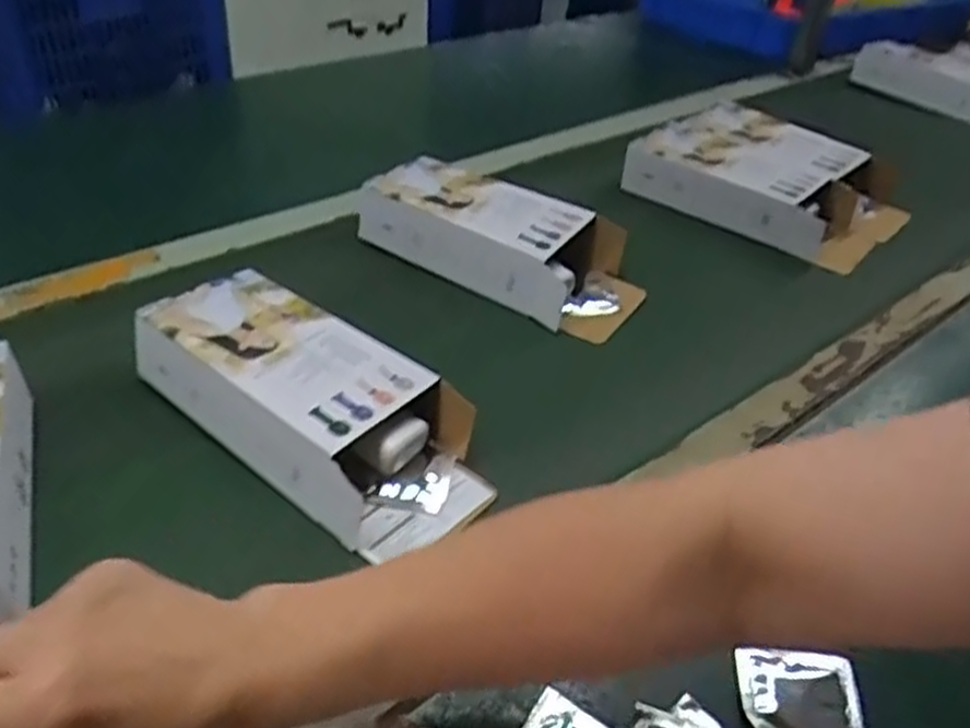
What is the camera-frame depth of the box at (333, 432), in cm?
56.3
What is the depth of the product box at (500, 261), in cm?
77.5
